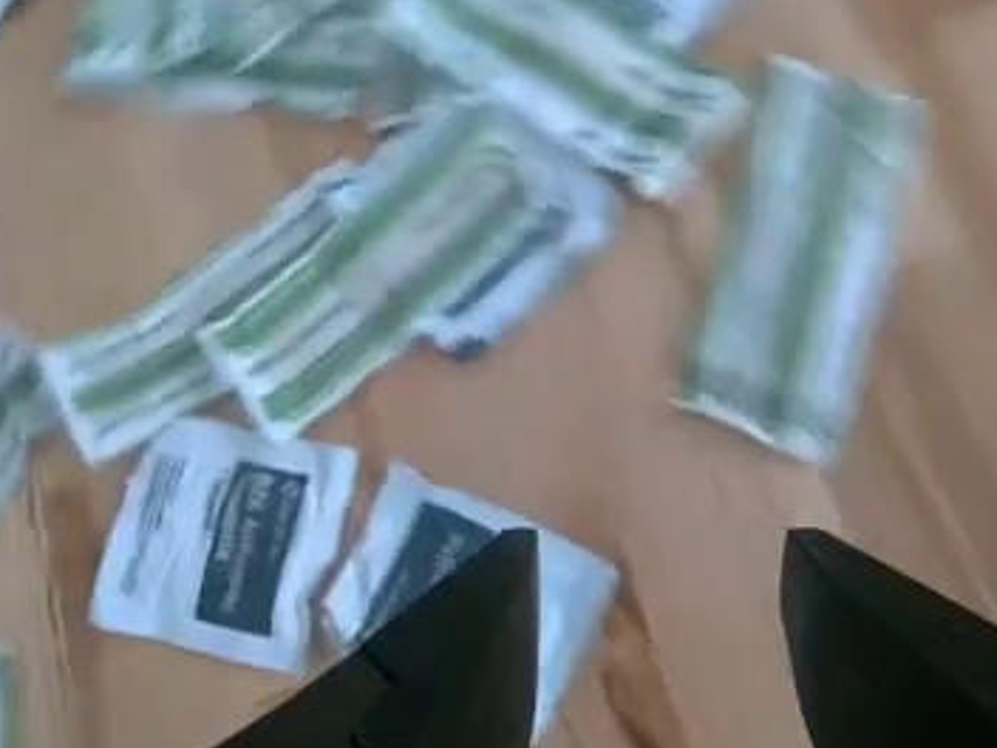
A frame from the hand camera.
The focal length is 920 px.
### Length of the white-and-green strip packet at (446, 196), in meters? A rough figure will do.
roughly 0.09 m

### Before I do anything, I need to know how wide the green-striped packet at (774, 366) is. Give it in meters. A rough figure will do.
roughly 0.03 m

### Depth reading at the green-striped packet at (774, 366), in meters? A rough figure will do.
roughly 0.19 m

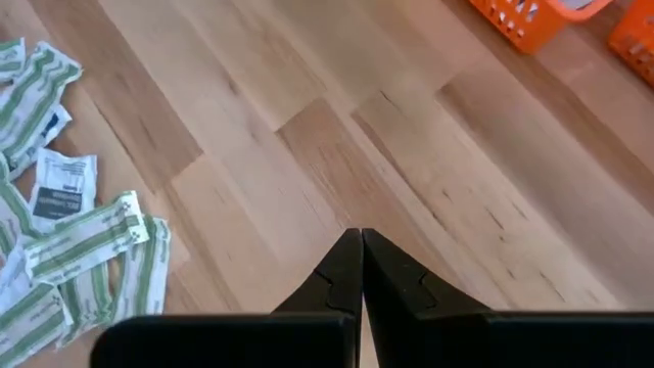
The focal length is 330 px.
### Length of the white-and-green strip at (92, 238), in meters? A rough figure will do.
roughly 0.08 m

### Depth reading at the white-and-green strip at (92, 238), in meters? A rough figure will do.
roughly 0.21 m

